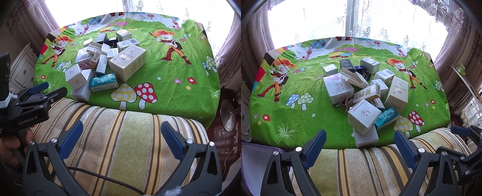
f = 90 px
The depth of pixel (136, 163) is 9.8 centimeters.
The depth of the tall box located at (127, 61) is 20.8 centimeters.
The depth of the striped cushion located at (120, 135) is 13.0 centimeters.
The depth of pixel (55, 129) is 13.6 centimeters.
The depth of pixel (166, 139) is 8.7 centimeters.
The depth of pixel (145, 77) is 24.2 centimeters.
